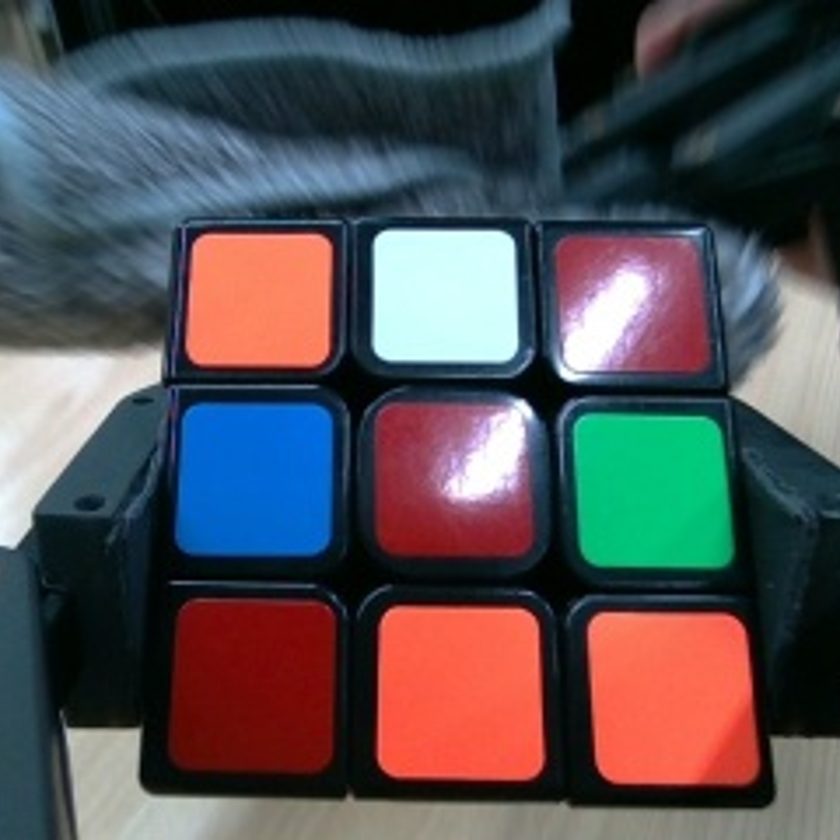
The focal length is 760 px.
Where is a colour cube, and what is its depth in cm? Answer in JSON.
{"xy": [453, 603], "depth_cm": 7.6}
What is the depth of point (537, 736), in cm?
7.2
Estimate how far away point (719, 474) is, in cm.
7.8
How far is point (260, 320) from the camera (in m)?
0.086
